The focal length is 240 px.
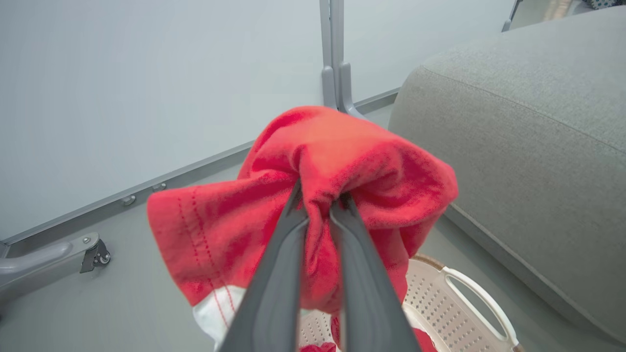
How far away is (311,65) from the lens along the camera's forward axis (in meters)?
0.707

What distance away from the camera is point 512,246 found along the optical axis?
1.255ft

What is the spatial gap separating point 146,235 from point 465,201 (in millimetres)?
738

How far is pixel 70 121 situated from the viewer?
0.479 metres

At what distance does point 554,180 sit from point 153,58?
73.2 cm

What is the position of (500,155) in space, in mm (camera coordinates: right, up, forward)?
(282, 19, 350)

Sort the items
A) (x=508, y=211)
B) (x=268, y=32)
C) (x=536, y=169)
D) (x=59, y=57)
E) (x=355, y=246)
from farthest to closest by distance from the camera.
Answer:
(x=268, y=32) > (x=59, y=57) > (x=508, y=211) > (x=536, y=169) > (x=355, y=246)

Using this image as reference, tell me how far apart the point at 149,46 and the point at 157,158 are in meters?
0.274

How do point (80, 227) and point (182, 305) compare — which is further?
point (80, 227)

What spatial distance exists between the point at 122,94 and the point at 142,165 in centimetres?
18.6

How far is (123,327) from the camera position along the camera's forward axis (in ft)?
1.487

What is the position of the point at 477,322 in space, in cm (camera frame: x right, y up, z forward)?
(22.5, -21.1, 31.4)

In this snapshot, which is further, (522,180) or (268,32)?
(268,32)

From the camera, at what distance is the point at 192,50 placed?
530 millimetres

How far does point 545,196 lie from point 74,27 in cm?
81.3

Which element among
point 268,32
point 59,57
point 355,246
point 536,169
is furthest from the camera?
point 268,32

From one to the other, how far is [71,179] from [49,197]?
69mm

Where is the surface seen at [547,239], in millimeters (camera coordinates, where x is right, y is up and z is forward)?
(337, -102, 327)

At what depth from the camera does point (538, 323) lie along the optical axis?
1.306 ft

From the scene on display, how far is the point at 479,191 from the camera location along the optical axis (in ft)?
1.309

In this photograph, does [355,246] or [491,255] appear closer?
[355,246]

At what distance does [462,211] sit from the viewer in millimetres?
448

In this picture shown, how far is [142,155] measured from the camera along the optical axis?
0.596m
